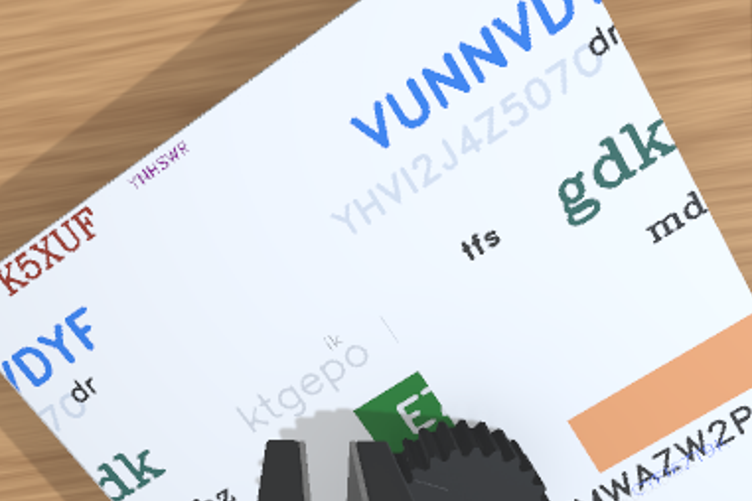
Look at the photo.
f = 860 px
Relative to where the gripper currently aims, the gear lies 41mm right and 35mm down.
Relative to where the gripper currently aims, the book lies 34mm right and 8mm up.
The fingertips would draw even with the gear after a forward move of 62mm.
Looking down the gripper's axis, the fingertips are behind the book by 78mm.
